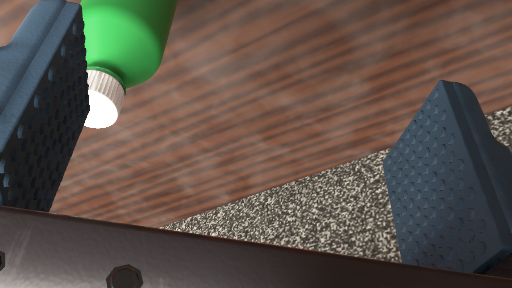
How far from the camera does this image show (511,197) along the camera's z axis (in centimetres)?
9.7

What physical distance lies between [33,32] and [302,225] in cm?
156.7

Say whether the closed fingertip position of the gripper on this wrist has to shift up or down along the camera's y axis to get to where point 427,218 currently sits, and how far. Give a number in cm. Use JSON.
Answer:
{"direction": "down", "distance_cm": 3.4}

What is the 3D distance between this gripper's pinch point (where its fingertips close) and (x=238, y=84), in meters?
0.299

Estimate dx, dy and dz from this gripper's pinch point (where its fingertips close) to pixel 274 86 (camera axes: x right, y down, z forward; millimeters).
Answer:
(18, -40, 296)

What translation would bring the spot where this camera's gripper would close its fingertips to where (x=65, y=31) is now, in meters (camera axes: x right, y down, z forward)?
(-0.043, -0.011, -0.029)

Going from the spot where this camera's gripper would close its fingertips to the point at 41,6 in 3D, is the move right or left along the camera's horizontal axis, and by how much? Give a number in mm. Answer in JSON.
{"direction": "left", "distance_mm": 50}

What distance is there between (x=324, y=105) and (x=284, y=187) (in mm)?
1352

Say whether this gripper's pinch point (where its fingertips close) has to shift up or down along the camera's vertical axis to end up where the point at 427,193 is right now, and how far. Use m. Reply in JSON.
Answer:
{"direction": "down", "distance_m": 0.027}

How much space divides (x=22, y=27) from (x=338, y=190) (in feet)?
5.165

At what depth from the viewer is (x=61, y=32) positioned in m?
0.101

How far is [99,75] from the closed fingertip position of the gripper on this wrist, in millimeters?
131

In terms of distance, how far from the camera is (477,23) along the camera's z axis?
1.214 ft

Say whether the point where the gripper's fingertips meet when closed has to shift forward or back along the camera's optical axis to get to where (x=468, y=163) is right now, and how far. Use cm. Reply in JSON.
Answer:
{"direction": "back", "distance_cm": 2.6}

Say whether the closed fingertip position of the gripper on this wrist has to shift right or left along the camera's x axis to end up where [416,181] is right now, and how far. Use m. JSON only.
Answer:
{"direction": "right", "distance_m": 0.045}

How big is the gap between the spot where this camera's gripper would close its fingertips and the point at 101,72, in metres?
0.132

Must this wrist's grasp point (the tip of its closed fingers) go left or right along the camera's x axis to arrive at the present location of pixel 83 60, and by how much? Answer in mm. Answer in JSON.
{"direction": "left", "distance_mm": 46}

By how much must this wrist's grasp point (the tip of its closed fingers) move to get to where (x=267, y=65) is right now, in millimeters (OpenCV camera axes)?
(11, -57, 278)

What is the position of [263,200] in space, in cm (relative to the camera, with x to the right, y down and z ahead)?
(3.0, 22.6, 179.8)

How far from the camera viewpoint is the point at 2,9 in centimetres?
37.3
